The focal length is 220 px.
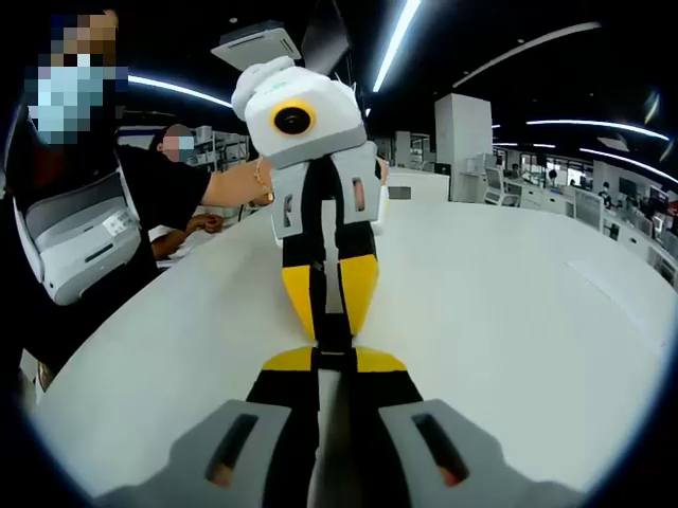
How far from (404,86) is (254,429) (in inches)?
219.60

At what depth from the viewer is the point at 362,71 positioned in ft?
10.75

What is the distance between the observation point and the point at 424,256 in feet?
0.85

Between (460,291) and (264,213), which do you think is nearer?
(460,291)

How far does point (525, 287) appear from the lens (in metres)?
0.17

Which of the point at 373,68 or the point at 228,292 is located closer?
the point at 228,292

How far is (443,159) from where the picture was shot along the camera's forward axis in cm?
442.4

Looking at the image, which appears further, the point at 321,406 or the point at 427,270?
the point at 427,270

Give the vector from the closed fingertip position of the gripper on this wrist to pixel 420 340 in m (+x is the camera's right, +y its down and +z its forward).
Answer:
(0.044, 0.005, 0.009)

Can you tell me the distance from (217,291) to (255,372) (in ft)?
0.38

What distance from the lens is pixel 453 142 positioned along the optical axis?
3.89 m

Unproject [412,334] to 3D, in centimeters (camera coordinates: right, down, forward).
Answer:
(5.2, 5.8, 14.2)

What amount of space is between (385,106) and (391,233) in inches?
231.98

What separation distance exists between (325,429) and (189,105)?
566.5cm

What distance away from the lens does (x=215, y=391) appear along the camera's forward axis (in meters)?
0.10

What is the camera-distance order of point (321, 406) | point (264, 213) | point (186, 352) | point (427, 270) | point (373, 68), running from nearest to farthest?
point (321, 406), point (186, 352), point (427, 270), point (264, 213), point (373, 68)

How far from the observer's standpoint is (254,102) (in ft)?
0.37

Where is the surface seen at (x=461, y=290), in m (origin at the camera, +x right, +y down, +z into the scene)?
(0.116, 0.037, 0.186)

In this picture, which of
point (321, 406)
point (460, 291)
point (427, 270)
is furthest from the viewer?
point (427, 270)

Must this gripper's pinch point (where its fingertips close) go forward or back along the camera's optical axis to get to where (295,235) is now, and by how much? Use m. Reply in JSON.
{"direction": "forward", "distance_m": 0.025}

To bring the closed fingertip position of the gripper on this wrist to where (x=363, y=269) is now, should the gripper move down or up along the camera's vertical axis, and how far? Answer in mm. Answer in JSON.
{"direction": "up", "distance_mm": 45}

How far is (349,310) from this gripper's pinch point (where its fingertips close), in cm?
2.1

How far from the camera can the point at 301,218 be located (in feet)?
0.51

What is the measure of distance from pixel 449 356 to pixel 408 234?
9.46 inches

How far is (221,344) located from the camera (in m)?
0.13

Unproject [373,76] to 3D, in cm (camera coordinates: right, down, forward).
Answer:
(71.6, -355.8, 347.1)

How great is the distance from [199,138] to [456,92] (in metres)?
6.27
